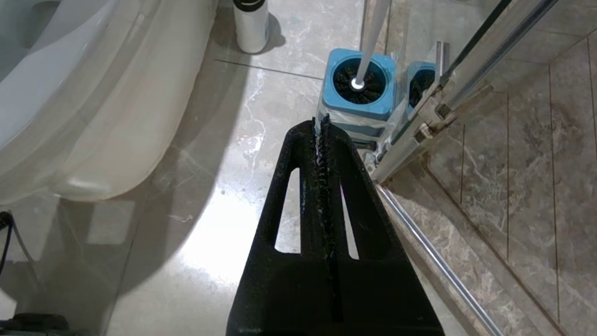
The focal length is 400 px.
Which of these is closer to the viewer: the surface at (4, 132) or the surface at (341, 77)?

Going with the surface at (4, 132).

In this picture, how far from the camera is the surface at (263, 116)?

It's roughly 724 mm from the lens.

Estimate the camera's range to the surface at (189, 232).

Looks like 643 mm.

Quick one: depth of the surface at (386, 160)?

Around 578 mm.

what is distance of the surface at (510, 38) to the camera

Maybe 287 mm.

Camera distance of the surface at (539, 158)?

Around 717 mm.

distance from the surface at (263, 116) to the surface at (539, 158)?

Looks like 490 mm.

